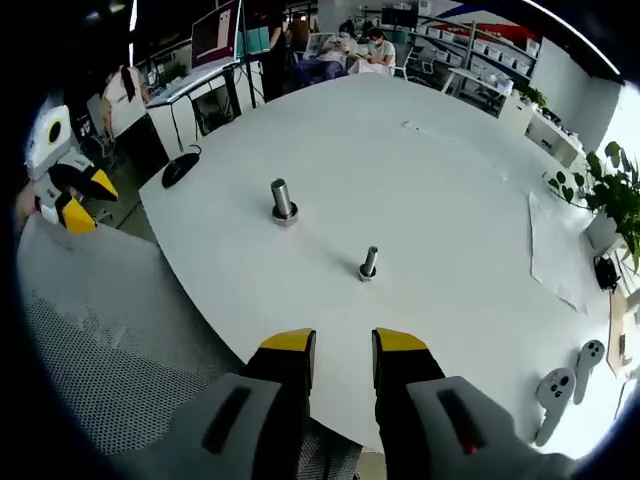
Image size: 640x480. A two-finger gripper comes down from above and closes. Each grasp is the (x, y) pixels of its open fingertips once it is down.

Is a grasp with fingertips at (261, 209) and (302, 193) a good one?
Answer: Yes

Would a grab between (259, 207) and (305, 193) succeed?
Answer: Yes

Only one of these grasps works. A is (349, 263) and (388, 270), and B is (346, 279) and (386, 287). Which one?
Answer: A

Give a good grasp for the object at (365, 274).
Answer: [[345, 262], [392, 267]]

